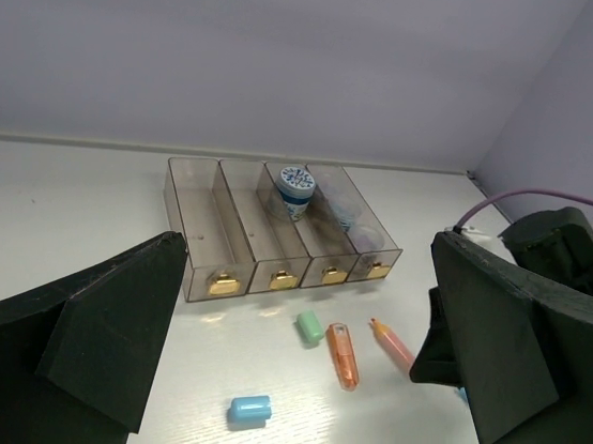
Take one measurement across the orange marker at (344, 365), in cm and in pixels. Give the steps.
Physical span ≈ 8.4 cm
Opposite edges: (334, 323), (351, 389)
Apparent span = √((351 − 334)² + (389 − 323)²) = 68 px
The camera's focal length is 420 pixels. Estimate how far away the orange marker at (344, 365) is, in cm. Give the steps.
Depth = focal length × physical span / apparent span = 420 × 8.4 / 68 = 51.9 cm
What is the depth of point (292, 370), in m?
0.493
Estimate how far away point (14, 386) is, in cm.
7.0
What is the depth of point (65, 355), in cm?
8.3
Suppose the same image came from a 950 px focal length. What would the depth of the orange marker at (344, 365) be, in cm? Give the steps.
Depth = focal length × physical span / apparent span = 950 × 8.4 / 68 = 117.4 cm
